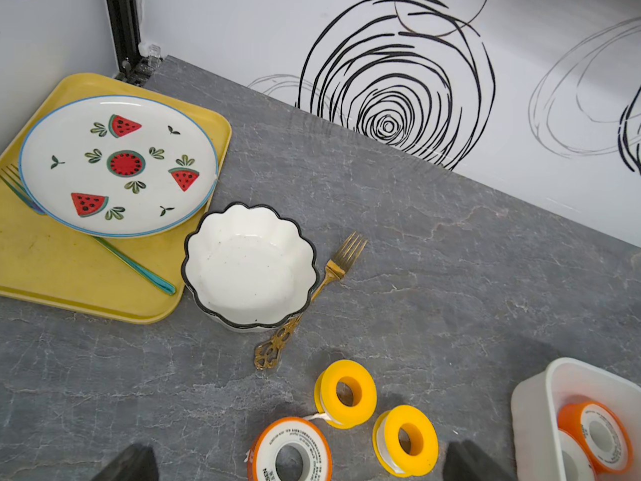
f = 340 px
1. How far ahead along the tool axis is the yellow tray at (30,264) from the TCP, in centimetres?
The remaining forward travel before the fingers are even with the yellow tray at (30,264) is 23.1 centimetres.
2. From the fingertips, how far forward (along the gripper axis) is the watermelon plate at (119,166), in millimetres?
The fingertips would come level with the watermelon plate at (119,166) after a forward move of 344 millimetres.
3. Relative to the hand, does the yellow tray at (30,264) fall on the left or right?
To center on the yellow tray at (30,264), the arm must translate left.
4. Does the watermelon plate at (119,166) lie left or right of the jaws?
To line up with the watermelon plate at (119,166), the gripper must shift left.
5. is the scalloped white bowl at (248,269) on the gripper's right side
nope
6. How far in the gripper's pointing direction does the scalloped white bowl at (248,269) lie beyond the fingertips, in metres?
To be level with the scalloped white bowl at (248,269), the gripper must still advance 0.275 metres.
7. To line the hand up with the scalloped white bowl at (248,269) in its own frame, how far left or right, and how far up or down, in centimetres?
Aligning the claw with the scalloped white bowl at (248,269) in the end effector's frame takes 5.8 centimetres to the left and 8.7 centimetres down.
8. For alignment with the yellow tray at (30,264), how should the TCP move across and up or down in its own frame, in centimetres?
Aligning the claw with the yellow tray at (30,264) in the end effector's frame takes 26.2 centimetres to the left and 5.9 centimetres down.
